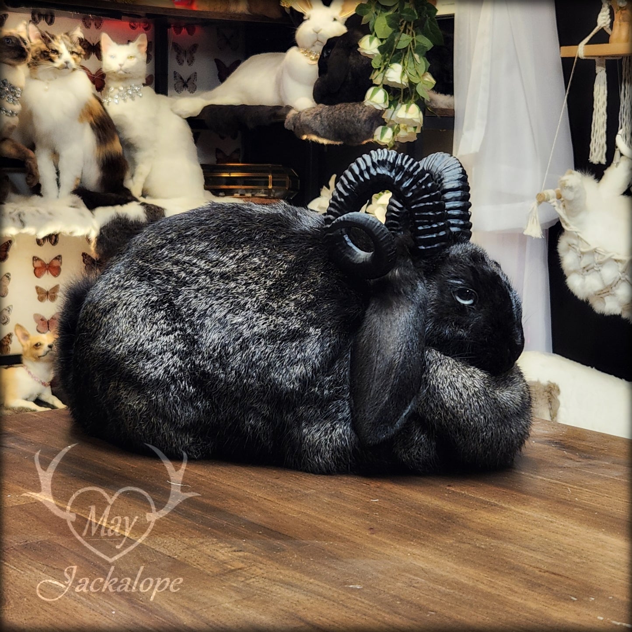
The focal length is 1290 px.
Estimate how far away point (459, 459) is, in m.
1.743
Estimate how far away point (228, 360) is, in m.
1.714
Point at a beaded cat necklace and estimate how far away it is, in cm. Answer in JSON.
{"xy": [123, 93], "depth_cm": 277.5}
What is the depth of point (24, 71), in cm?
257.1
